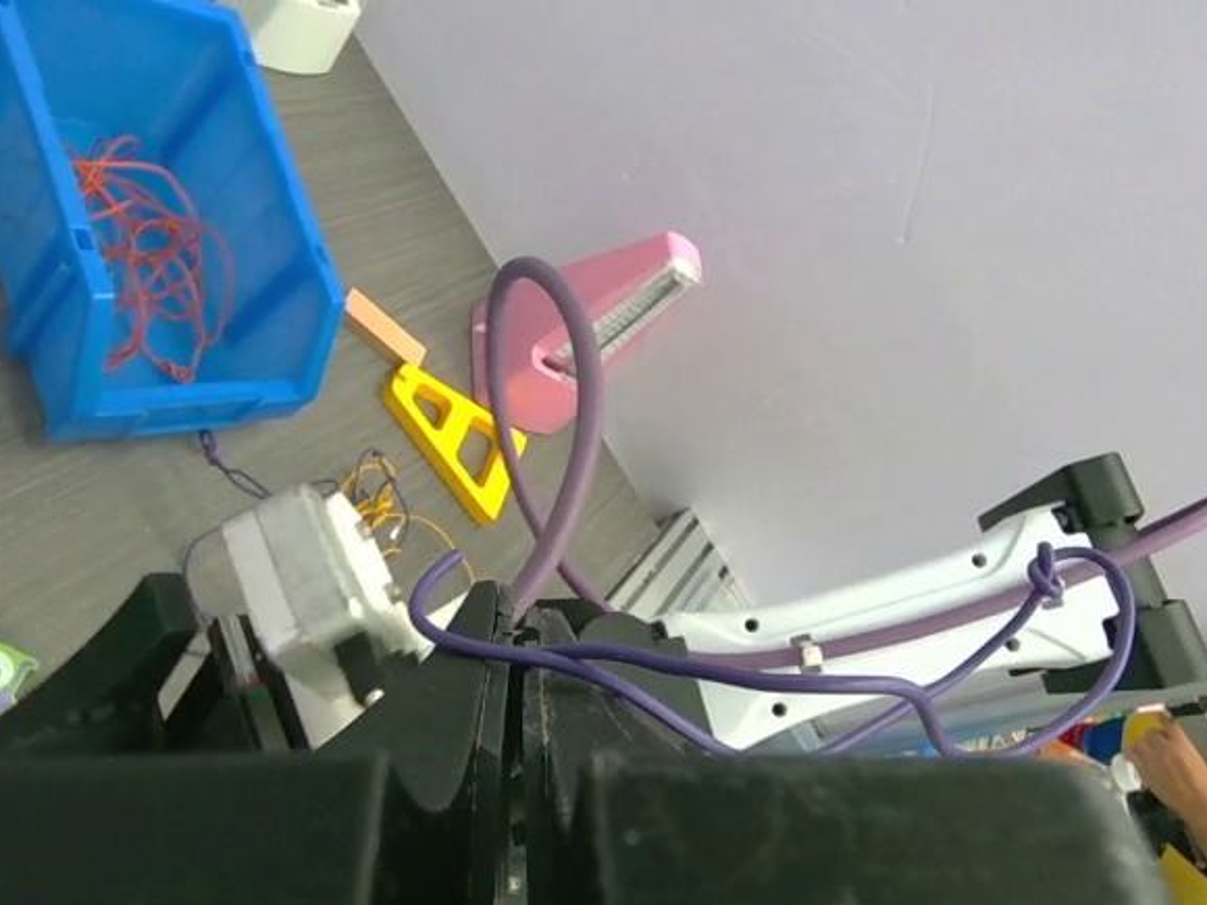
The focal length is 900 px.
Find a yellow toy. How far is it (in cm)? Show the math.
Pixel: (465, 417)
Endpoints: (404, 366), (505, 499)
Apparent span = sqrt((505 - 404)^2 + (499 - 366)^2) = 167 px
Actual span: about 12.9 cm
Depth = focal length * actual span / apparent span = 900 * 12.9 / 167 = 69.5 cm
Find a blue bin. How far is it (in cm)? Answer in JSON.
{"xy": [65, 73], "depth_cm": 52.2}
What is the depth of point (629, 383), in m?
0.90
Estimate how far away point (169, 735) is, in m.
0.27
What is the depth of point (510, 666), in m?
0.11
